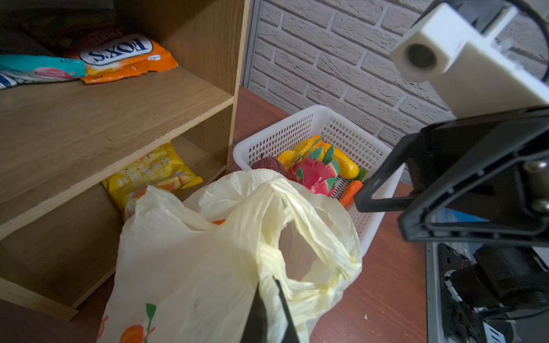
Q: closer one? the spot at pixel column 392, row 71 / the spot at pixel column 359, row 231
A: The spot at pixel column 359, row 231
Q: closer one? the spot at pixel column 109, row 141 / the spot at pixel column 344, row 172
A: The spot at pixel column 109, row 141
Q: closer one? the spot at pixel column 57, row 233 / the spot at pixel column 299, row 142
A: The spot at pixel column 57, row 233
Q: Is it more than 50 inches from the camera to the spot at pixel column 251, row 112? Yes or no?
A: No
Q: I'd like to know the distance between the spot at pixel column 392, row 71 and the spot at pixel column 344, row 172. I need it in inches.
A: About 11.3 inches
